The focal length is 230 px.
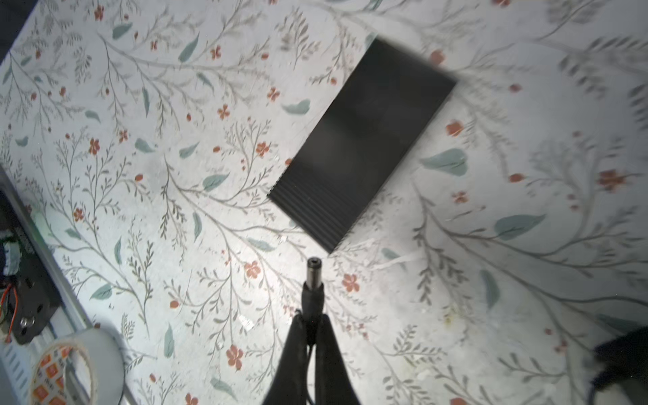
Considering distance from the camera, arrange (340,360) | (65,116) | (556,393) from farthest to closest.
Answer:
(65,116)
(556,393)
(340,360)

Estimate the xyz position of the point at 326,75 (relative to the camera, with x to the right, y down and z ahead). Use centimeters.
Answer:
(1.2, -10.3, 20.4)

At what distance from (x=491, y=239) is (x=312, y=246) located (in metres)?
0.13

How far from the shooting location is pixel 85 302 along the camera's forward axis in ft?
0.83

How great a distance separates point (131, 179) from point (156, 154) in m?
0.04

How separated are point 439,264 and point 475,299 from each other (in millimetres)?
31

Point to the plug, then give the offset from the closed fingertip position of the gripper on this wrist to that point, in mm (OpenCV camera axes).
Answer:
(312, 277), offset (1, -25, -17)

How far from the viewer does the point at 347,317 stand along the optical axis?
0.595 feet

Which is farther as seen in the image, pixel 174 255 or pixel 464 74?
pixel 174 255

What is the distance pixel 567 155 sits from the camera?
0.504 ft

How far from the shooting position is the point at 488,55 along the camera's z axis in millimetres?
171

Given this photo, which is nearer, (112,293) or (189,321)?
(189,321)

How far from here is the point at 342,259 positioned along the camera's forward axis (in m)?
0.19

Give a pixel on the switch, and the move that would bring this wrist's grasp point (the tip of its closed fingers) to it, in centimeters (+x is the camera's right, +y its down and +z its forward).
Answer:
(361, 147), offset (3.7, -8.4, 7.1)

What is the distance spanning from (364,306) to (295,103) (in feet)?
0.57

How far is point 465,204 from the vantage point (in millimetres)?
167

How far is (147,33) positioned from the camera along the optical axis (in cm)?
26.5

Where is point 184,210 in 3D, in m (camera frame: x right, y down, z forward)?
(-0.129, 0.012, 0.231)

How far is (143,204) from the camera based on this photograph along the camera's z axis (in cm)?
24.5
